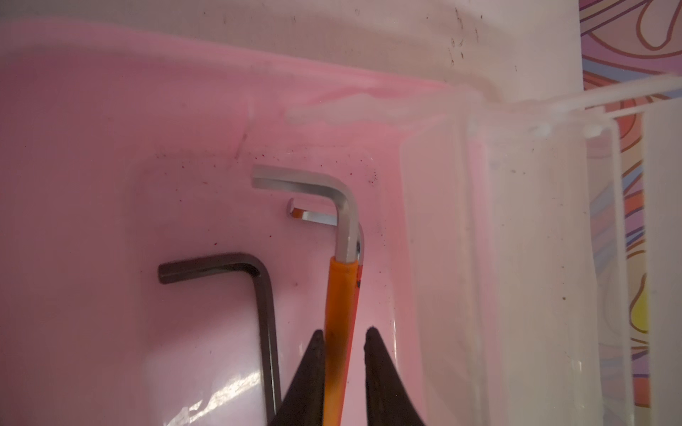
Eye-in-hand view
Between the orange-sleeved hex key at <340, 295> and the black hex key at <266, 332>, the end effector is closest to the orange-sleeved hex key.
